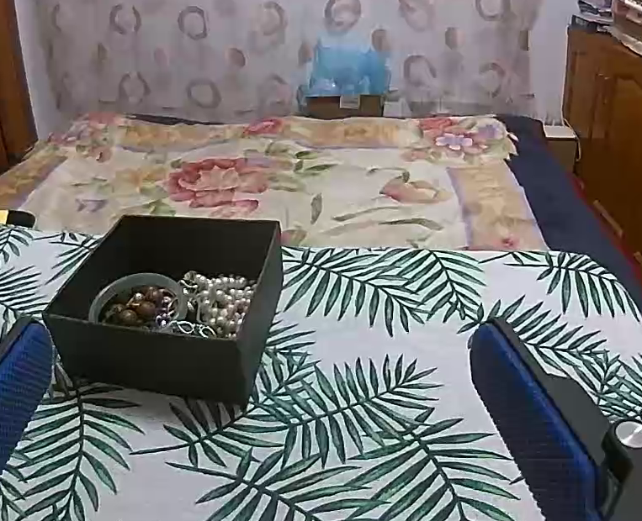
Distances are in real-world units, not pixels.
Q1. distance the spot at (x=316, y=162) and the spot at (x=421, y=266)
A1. From the spot at (x=316, y=162) to the spot at (x=421, y=266) it is 0.93 m.

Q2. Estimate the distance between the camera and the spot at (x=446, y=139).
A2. The picture puts the spot at (x=446, y=139) at a depth of 1.39 m.

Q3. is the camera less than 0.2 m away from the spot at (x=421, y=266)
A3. No.

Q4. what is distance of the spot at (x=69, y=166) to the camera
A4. The spot at (x=69, y=166) lies at roughly 1.24 m from the camera.

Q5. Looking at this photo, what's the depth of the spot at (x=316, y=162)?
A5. Relative to the camera, the spot at (x=316, y=162) sits at a depth of 1.31 m.

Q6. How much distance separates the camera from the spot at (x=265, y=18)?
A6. From the lens, the spot at (x=265, y=18) is about 1.98 m away.

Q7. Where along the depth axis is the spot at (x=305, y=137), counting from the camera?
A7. The depth of the spot at (x=305, y=137) is 1.43 m.

